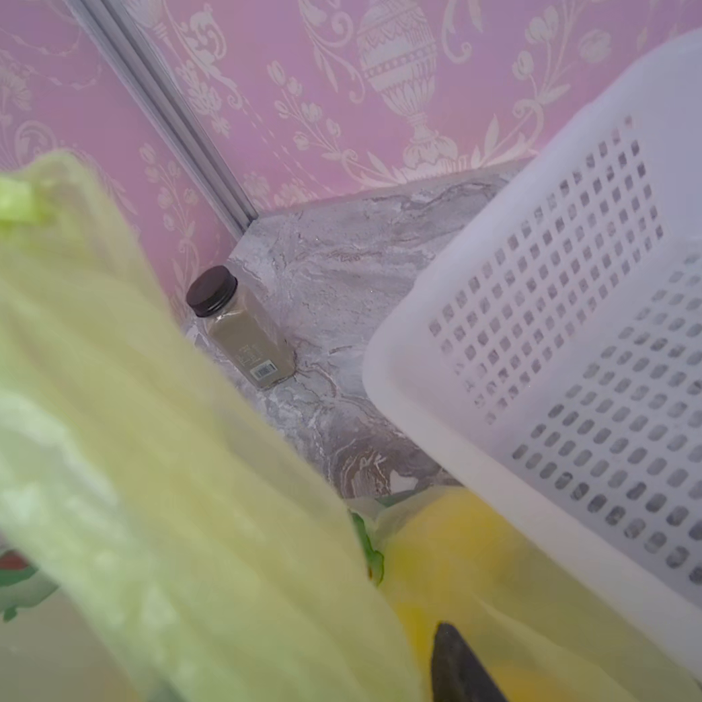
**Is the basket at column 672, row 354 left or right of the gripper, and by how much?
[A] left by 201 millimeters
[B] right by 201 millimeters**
[B] right by 201 millimeters

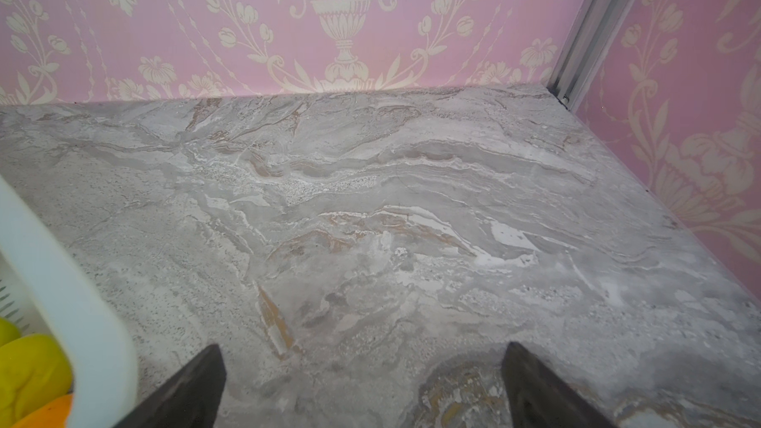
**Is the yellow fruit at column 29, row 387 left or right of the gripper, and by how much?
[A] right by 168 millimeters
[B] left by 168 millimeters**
[B] left by 168 millimeters

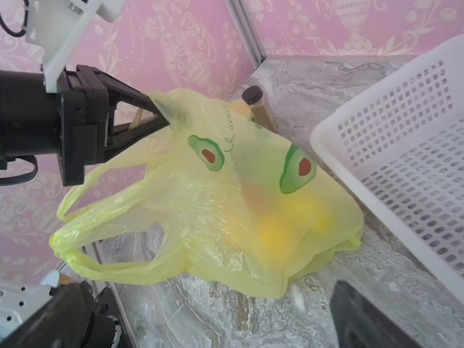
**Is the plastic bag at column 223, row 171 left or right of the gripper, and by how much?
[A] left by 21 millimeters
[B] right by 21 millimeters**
[B] right by 21 millimeters

